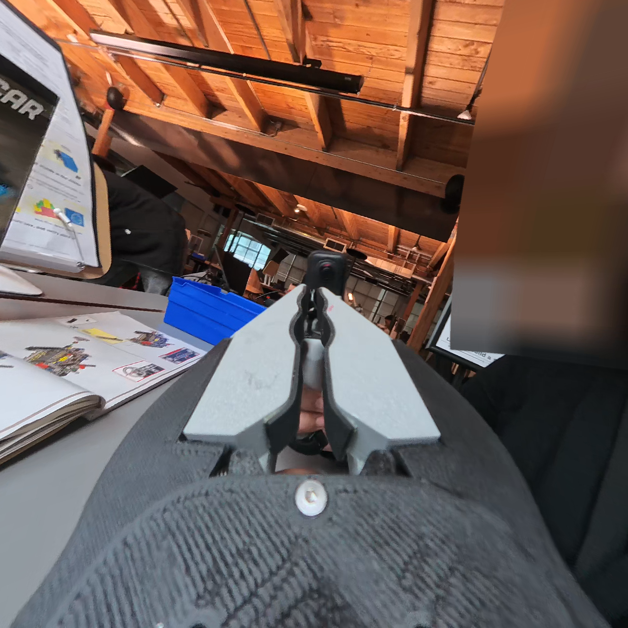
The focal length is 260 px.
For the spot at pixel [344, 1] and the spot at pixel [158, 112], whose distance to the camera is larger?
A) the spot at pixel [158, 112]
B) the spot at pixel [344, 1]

A)

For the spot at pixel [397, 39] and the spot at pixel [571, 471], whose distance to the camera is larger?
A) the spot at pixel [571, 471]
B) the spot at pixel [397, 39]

B)

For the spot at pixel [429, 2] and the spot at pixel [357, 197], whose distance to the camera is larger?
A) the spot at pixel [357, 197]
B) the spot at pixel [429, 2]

A)

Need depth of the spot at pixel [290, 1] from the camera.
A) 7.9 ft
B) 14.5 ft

A)

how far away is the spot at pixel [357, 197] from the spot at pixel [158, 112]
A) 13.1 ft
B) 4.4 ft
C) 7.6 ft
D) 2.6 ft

A)

